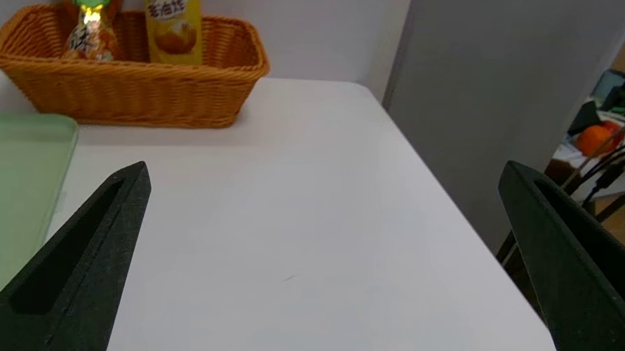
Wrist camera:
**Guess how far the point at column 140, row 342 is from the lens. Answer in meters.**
It's roughly 0.298 m from the lens.

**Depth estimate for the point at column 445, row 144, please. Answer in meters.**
Close to 0.894 m.

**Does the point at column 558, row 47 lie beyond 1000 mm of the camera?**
No

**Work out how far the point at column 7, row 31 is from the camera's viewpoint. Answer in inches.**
18.8 in or so.

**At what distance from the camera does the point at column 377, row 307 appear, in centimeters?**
I'd estimate 36.0 cm.

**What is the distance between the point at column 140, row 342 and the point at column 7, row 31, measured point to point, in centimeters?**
Close to 38.9 cm.

